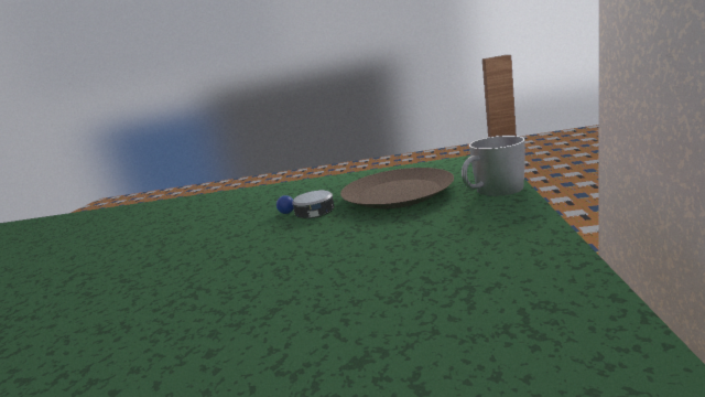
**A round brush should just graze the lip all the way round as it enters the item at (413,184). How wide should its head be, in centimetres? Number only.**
23.7

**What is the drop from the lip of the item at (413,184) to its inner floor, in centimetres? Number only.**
1.9

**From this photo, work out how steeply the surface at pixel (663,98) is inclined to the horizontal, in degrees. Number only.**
90

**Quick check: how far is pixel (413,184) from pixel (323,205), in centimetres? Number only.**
21.5

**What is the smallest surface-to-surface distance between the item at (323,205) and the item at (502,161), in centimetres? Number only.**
26.6

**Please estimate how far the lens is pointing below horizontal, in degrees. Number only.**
18

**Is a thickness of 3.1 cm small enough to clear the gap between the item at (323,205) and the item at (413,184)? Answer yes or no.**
No.

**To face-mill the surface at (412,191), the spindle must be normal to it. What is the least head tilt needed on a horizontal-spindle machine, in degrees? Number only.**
89

